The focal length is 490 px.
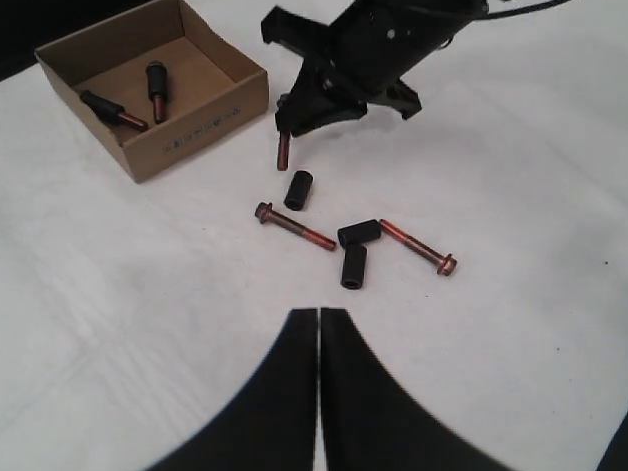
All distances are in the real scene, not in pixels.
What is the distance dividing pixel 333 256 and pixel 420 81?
0.236 metres

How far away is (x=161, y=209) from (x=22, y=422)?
0.180m

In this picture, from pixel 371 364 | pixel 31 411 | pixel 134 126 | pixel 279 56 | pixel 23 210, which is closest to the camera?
pixel 371 364

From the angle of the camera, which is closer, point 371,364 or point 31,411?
point 371,364

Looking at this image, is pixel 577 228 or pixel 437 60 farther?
pixel 437 60

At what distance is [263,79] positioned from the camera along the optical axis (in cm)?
44.7

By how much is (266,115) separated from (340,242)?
0.158m

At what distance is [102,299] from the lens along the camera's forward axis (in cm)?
37.8

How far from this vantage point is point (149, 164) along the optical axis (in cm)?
42.1

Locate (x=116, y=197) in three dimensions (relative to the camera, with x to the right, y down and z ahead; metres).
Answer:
(-0.169, -0.033, 0.423)

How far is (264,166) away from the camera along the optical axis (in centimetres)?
45.2

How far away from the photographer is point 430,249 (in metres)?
0.411

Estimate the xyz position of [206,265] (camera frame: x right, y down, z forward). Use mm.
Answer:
(-86, 24, 399)

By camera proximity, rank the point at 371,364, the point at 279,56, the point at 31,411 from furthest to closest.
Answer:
the point at 279,56 → the point at 31,411 → the point at 371,364

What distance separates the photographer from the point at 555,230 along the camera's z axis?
44.2 cm

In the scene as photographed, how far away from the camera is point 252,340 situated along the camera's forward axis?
1.219 ft

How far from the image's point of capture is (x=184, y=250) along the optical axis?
403mm

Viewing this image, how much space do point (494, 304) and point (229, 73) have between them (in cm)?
33.3

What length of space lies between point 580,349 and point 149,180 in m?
0.378

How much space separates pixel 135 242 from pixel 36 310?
84mm

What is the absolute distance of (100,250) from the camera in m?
0.398

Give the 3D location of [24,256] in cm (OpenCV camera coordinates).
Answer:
(-22.6, 1.6, 39.0)
